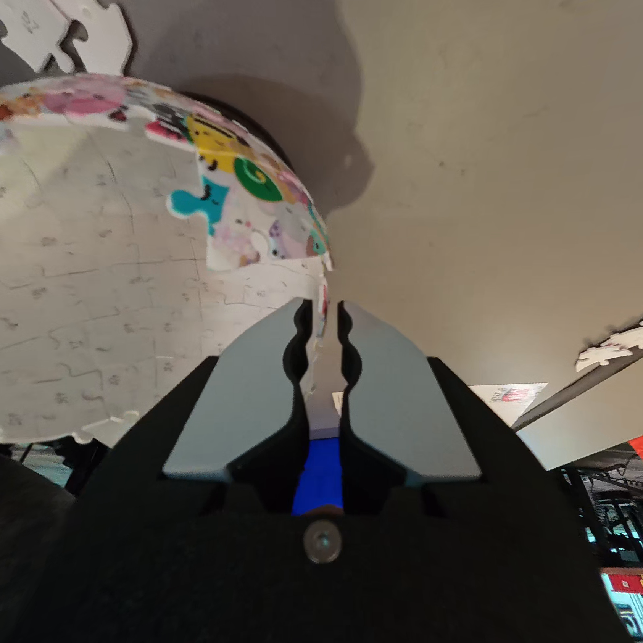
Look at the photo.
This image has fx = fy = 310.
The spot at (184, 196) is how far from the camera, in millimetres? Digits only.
64
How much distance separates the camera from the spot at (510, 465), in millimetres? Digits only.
63
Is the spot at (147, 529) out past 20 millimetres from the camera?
yes
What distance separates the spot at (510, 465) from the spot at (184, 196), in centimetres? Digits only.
8.8
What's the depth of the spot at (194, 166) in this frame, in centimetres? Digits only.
7.5
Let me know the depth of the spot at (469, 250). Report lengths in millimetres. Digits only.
178
